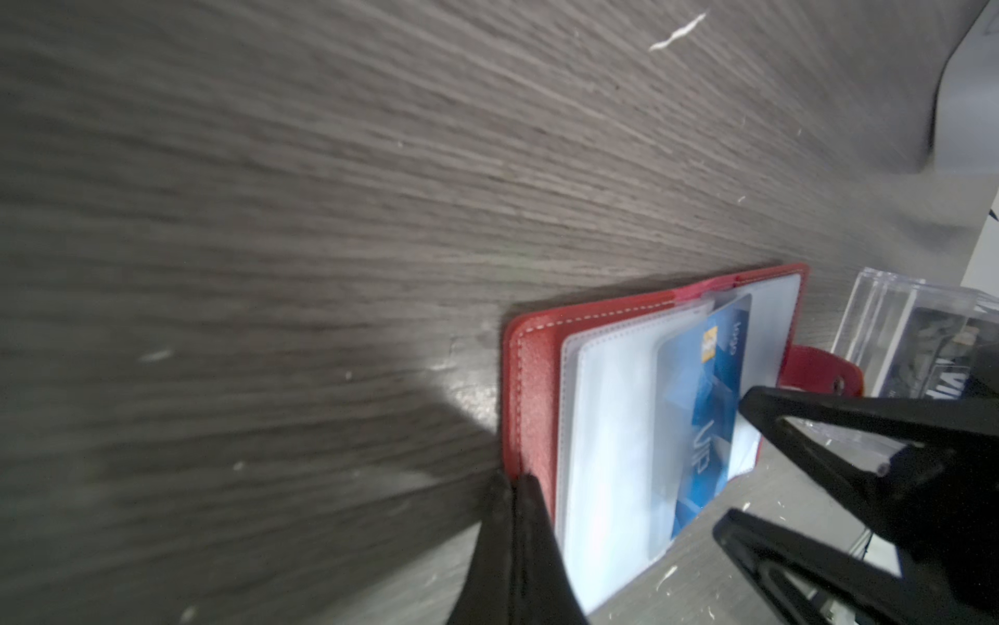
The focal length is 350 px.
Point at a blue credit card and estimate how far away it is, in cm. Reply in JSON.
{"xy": [699, 359], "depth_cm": 11.8}
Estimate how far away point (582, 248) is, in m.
0.088
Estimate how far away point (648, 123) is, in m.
0.089
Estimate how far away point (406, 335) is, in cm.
6.9
